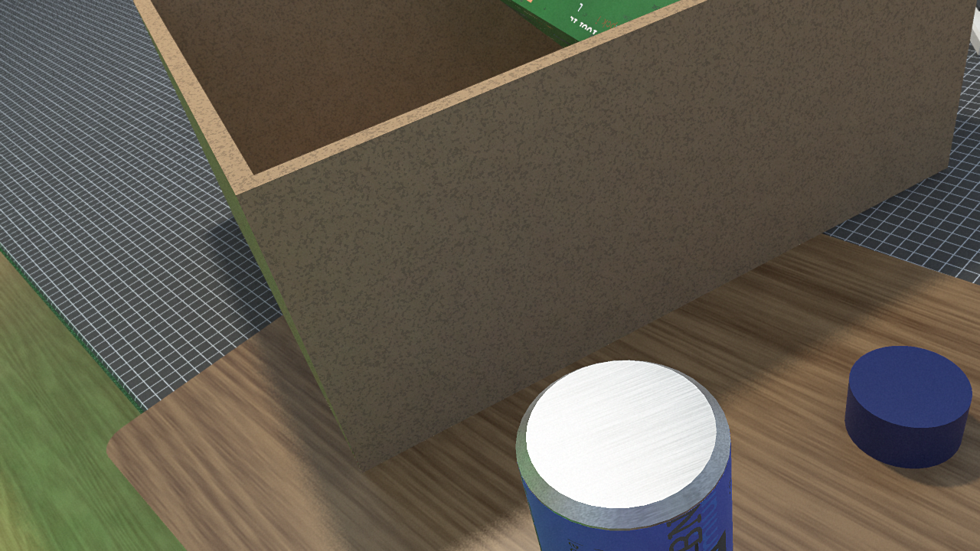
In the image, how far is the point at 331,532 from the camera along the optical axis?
39.8cm

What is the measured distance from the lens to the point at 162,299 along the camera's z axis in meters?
0.579

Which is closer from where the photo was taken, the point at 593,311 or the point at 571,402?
the point at 571,402

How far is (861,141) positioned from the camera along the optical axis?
47.1 cm

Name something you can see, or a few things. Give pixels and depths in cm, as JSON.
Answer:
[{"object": "cylinder", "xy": [907, 406], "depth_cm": 35.8}]

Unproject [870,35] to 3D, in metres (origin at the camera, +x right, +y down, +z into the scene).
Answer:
(0.196, -0.124, 0.432)

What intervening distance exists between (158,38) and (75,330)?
219mm

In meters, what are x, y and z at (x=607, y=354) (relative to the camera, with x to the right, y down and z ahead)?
(0.064, 0.043, 0.454)

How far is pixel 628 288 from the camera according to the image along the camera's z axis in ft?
1.458

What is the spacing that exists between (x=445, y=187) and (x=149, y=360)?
0.275 metres

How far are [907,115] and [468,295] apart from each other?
28.0cm

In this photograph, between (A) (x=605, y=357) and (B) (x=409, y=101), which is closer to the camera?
(A) (x=605, y=357)

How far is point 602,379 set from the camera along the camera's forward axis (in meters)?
0.275

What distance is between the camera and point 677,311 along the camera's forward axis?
18.49 inches

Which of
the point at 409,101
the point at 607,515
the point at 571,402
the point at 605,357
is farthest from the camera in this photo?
the point at 409,101

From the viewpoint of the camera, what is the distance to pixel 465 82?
0.671 meters

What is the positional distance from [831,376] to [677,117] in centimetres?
14.9

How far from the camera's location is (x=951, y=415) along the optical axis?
1.150 feet
